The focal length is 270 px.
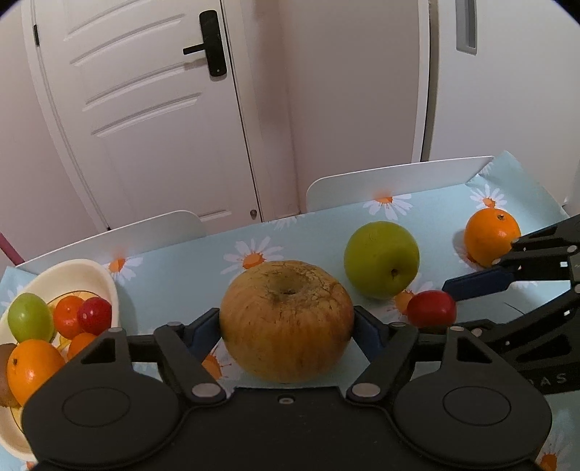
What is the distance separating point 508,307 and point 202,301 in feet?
0.832

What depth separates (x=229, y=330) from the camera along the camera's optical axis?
4.80 inches

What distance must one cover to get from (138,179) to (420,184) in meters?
1.125

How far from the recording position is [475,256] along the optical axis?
0.195m

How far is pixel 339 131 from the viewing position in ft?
1.906

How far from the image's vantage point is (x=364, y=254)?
168mm

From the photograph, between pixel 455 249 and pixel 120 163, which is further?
pixel 120 163

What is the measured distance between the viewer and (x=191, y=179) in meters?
1.100

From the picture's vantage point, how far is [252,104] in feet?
3.114

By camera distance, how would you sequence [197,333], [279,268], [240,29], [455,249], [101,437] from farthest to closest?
1. [240,29]
2. [455,249]
3. [279,268]
4. [197,333]
5. [101,437]

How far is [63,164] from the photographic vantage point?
83.7 centimetres

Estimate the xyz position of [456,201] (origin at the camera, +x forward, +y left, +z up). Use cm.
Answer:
(26.5, -19.7, 5.6)

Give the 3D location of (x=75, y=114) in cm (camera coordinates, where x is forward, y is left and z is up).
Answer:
(74.1, 86.4, 55.7)

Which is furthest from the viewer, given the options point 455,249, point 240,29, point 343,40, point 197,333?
point 240,29

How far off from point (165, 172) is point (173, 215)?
0.959 m

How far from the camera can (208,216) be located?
125.4 centimetres

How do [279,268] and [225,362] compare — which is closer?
[279,268]

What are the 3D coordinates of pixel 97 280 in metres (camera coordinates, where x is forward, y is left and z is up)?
(0.198, 0.170, -0.027)

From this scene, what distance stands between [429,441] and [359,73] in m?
0.515

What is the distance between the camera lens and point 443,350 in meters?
0.082

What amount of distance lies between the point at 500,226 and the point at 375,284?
13.1 cm

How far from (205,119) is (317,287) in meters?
1.031

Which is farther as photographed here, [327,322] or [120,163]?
[120,163]
